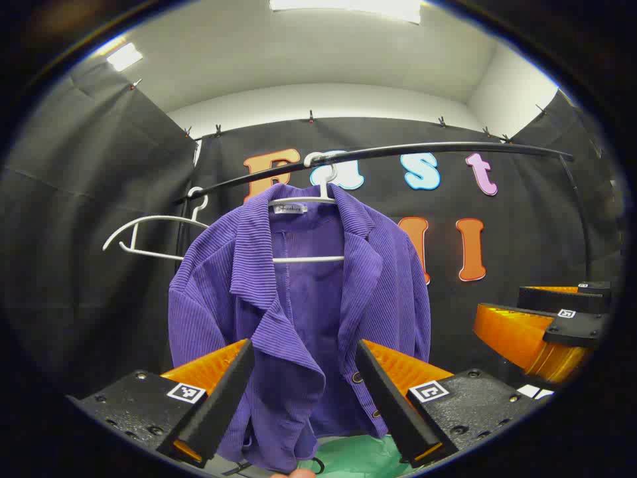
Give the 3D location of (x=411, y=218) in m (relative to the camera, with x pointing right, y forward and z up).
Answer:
(0.367, 0.776, 0.091)

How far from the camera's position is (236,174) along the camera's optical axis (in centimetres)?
97.3

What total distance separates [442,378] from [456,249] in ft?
2.728

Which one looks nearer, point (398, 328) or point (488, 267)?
point (398, 328)

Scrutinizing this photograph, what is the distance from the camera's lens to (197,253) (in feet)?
0.702

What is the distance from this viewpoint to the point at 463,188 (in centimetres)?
80.9

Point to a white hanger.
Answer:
(320, 198)

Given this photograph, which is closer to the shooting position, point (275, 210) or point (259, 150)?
point (275, 210)

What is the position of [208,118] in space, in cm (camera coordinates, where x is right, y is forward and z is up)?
(-110.8, 164.4, 143.1)

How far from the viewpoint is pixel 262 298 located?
20.5 centimetres

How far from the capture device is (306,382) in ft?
0.631

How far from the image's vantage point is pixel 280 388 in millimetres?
194

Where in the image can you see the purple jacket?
(300,312)

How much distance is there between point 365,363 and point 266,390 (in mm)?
164

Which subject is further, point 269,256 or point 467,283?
point 467,283

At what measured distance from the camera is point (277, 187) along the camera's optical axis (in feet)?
0.898

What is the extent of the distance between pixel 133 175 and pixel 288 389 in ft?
3.010

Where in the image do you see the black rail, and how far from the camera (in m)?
(387,151), 0.293 m

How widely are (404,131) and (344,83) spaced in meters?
1.394

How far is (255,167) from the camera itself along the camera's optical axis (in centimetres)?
97.0
